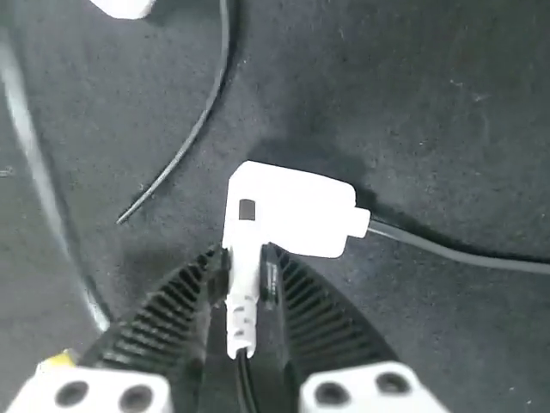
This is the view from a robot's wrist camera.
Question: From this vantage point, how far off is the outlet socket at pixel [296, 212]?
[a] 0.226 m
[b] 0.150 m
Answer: b

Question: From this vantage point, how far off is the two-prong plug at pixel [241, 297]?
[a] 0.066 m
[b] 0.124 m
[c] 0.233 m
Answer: b

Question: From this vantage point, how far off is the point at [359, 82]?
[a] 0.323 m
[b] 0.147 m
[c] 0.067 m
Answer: b

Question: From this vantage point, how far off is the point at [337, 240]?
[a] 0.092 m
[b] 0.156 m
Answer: b

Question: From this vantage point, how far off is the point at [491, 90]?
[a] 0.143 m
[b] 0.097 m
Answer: a

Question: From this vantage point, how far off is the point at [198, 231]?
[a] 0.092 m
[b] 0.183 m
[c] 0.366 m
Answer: b

